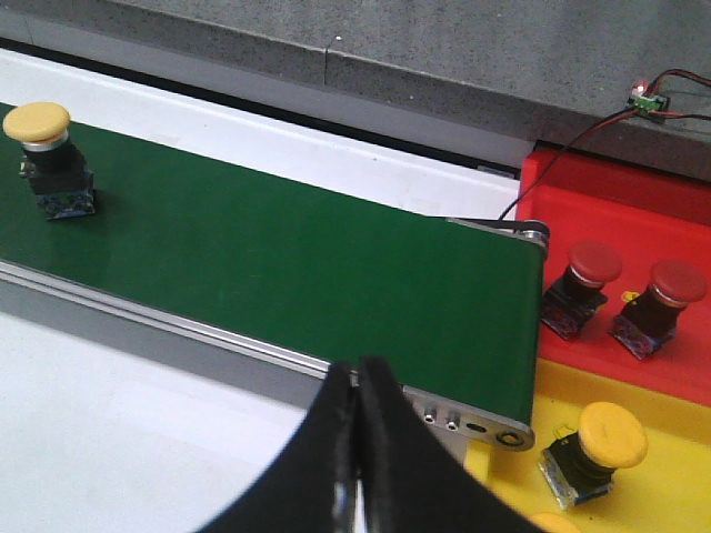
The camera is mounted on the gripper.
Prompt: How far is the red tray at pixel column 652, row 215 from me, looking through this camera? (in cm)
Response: Roughly 54cm.

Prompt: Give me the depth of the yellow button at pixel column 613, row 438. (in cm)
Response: Roughly 30cm.

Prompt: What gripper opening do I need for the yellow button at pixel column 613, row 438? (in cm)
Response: Roughly 4cm.

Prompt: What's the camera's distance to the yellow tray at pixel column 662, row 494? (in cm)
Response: Roughly 36cm.

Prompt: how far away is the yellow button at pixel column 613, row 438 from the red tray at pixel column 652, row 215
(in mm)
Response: Roughly 316mm.

